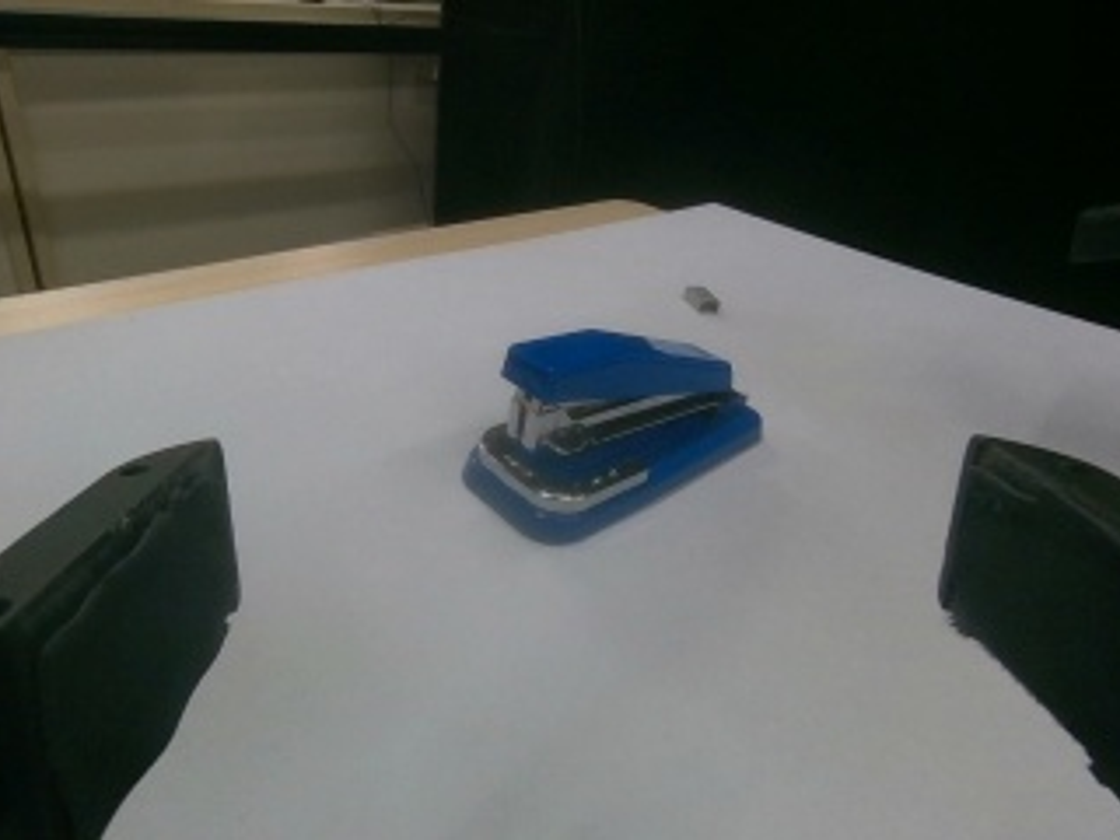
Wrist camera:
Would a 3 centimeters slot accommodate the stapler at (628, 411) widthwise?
No.
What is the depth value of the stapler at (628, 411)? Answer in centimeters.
Around 29.2 centimeters.
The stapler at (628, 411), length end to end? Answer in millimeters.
109 millimeters end to end.
